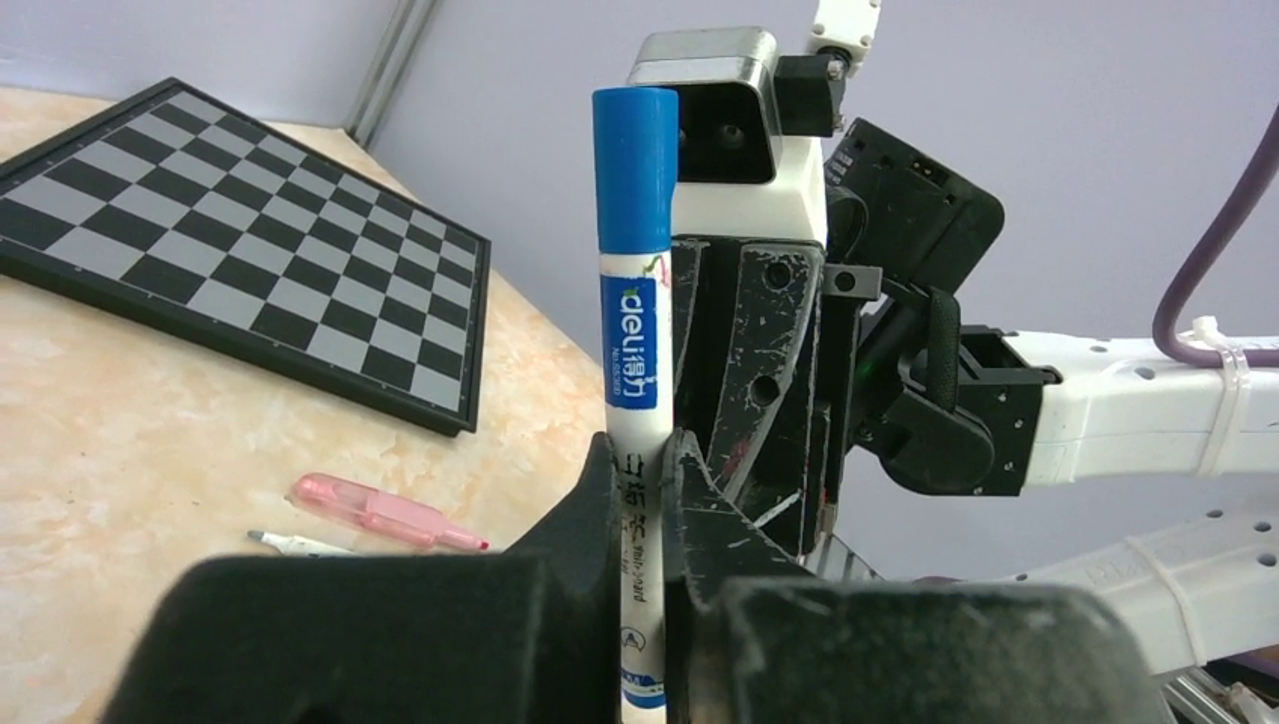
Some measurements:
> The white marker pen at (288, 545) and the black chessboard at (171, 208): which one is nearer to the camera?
The white marker pen is the nearer one.
